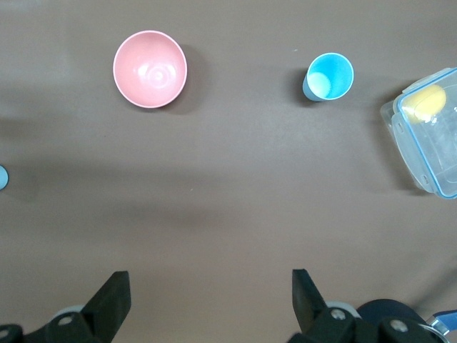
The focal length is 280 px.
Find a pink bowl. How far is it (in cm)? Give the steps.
Position in the image: (150, 66)
Opposite edges: (149, 31), (149, 107)
Apparent size = 107 − 31 = 76 px
True size ≈ 13.5 cm
Distance = focal length × true size ÷ apparent size = 280 × 13.5 ÷ 76 = 49.7 cm
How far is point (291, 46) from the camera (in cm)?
53.3
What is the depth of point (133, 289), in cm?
59.8
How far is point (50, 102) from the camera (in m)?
0.563
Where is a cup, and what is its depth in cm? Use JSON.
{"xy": [329, 78], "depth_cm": 53.2}
